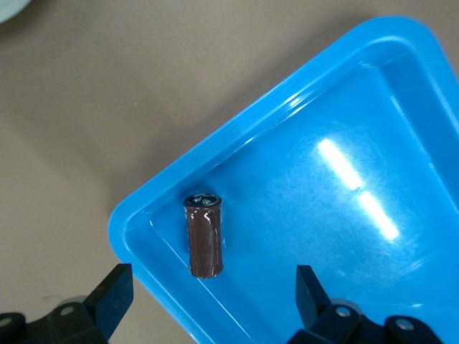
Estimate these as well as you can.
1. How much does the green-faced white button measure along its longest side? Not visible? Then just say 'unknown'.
unknown
2. Point to a brown cylindrical capacitor, then give the depth in cm. Not visible? Then just say 'unknown'.
(204, 236), 20.8cm
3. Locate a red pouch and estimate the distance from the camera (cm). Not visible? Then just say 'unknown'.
unknown
